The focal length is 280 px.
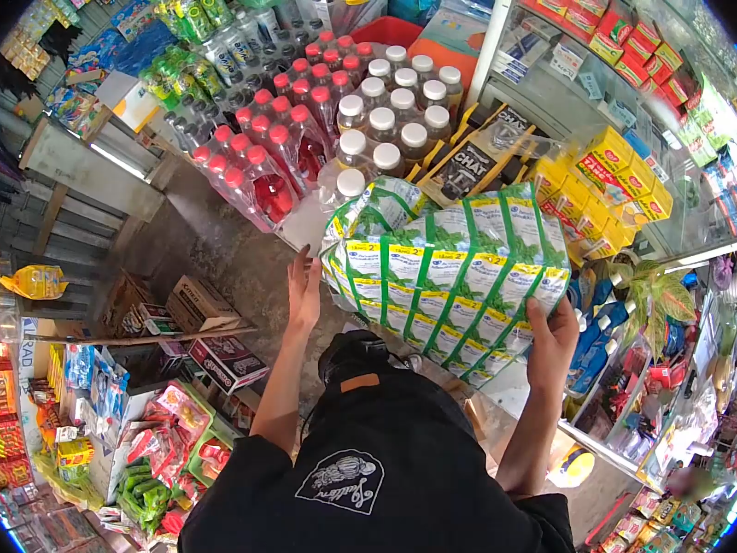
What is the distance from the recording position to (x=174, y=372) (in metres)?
1.076

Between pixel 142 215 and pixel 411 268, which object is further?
pixel 142 215

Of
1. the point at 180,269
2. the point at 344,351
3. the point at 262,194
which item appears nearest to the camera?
the point at 262,194

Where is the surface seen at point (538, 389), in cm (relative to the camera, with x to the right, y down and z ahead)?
(22.0, 14.4, 29.8)

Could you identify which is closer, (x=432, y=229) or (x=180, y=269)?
(x=432, y=229)

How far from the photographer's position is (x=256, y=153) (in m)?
0.408

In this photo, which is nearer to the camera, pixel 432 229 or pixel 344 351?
pixel 432 229

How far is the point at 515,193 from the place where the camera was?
308mm

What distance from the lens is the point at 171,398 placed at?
88.4 cm

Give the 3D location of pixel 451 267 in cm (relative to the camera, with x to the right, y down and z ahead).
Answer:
(9.4, -1.1, 31.6)

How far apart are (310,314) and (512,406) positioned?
47.8cm

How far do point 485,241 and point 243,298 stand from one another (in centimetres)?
159.5

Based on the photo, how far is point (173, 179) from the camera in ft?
5.854

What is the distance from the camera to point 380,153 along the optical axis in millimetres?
399

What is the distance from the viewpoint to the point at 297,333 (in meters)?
0.461

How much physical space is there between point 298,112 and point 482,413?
1.471 metres

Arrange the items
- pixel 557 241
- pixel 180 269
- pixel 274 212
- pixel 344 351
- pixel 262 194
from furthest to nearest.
1. pixel 180 269
2. pixel 344 351
3. pixel 274 212
4. pixel 262 194
5. pixel 557 241

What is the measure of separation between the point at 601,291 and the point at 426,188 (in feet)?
1.240

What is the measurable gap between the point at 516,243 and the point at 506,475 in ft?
1.198

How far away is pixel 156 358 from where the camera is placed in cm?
113.9

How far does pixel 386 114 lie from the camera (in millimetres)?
399

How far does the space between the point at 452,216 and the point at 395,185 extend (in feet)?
0.356

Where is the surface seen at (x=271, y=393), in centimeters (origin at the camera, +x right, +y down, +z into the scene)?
(-16.3, 19.5, 42.7)
